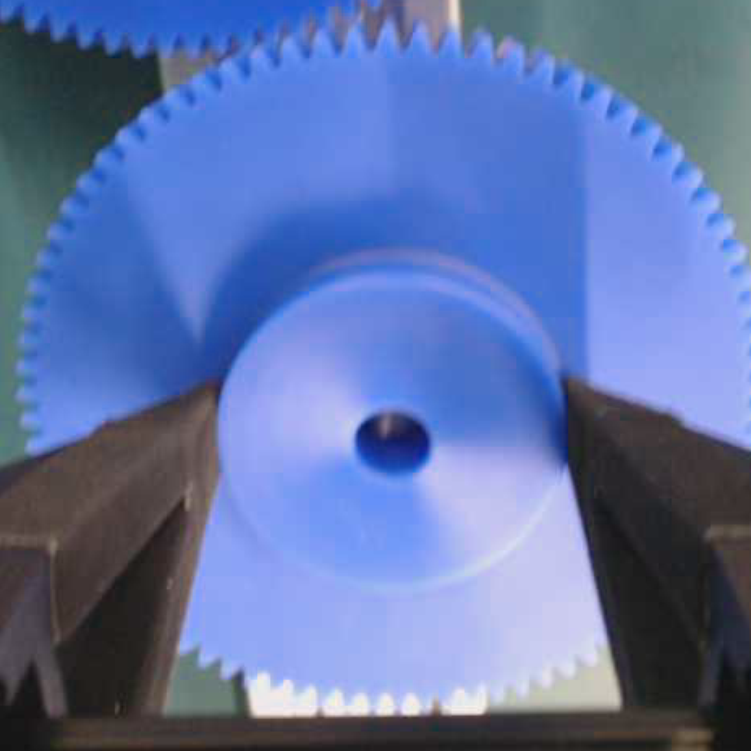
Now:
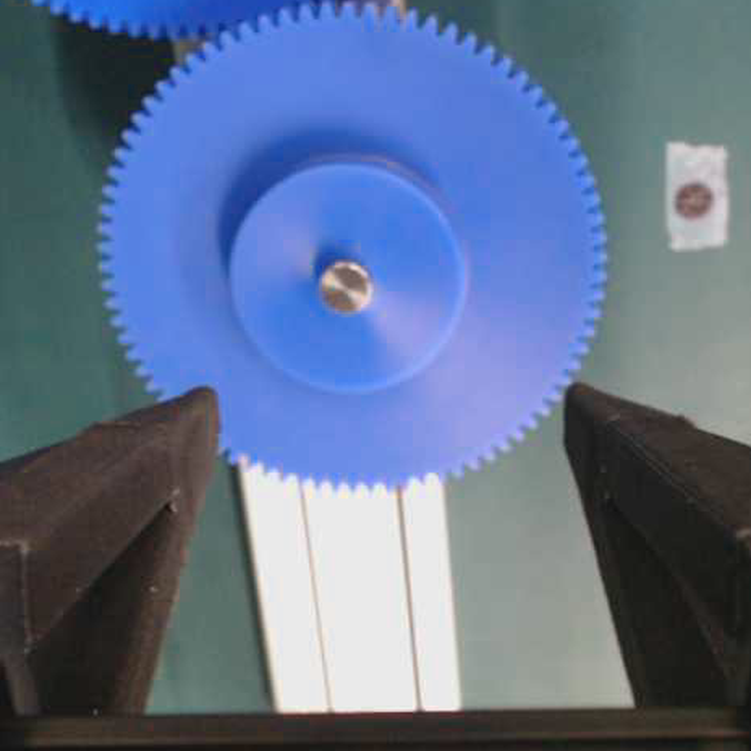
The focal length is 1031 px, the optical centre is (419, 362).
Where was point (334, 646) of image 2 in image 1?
out of view
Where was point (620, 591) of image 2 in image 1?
on the gripper
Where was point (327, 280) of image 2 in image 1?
moved
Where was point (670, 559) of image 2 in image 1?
on the gripper
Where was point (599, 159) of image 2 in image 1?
hidden
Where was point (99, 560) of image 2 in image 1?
on the gripper
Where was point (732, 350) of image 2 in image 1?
out of view
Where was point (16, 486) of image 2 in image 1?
on the gripper
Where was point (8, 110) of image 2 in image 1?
out of view
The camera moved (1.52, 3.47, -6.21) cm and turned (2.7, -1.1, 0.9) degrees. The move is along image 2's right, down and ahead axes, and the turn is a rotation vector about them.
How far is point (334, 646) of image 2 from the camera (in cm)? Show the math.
Match in image 1: out of view, so can't triangulate
Depth by eye ~ 35.4 cm
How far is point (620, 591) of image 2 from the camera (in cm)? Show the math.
Match in image 1: it moves with the camera, so can't triangulate
Depth by eye ~ 13.6 cm
